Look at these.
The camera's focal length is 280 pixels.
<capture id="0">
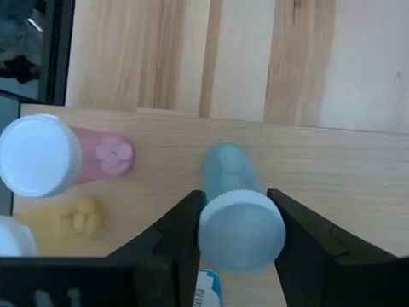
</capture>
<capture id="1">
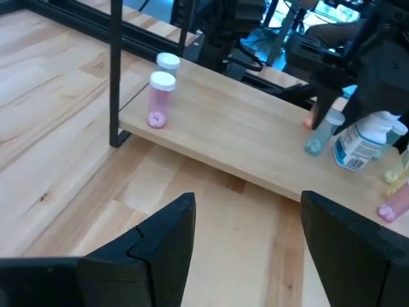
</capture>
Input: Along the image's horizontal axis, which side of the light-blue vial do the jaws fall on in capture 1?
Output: left
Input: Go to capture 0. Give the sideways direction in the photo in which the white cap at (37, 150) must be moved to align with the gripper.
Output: right
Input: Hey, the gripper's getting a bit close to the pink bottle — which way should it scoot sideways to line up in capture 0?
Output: left
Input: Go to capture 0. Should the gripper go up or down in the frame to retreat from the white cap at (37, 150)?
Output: down
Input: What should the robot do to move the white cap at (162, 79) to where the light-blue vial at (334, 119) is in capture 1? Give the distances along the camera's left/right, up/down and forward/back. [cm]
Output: right 19.9 centimetres, down 3.5 centimetres, forward 5.0 centimetres
